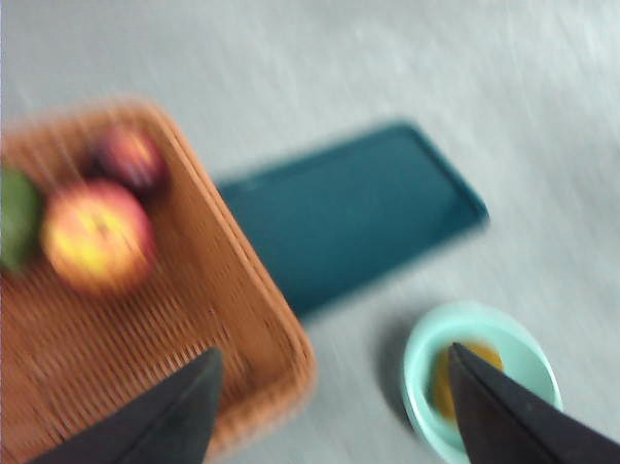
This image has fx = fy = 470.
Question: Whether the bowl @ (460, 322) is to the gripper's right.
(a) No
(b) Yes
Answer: b

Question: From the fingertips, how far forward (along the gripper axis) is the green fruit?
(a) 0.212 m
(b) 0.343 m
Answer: a

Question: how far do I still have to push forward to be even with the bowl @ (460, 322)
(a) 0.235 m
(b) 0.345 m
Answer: a

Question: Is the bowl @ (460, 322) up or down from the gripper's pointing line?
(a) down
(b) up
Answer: a

